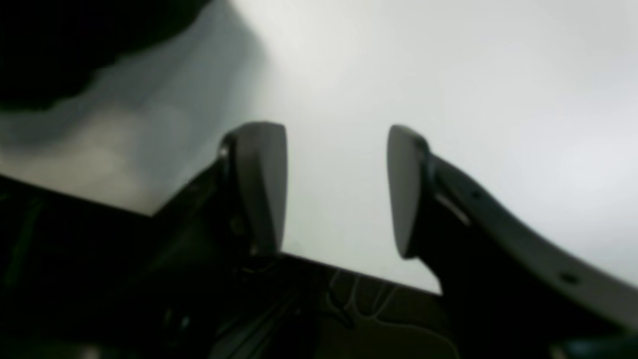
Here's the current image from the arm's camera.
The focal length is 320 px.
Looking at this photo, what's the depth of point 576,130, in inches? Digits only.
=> 6.9
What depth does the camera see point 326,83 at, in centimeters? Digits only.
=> 19.7
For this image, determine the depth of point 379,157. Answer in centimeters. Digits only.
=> 18.7
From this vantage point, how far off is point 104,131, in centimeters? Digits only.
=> 21.0
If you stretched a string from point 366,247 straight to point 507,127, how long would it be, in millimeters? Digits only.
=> 109
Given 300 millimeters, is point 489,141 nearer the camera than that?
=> Yes.
